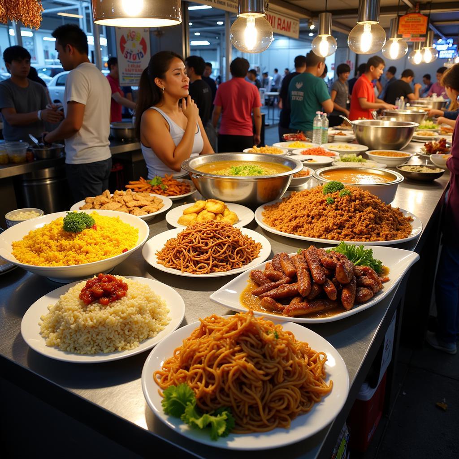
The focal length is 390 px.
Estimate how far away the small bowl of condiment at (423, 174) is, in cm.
317.2
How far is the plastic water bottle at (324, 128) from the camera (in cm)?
458.2
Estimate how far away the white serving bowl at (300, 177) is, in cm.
282.0
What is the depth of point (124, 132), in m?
5.488
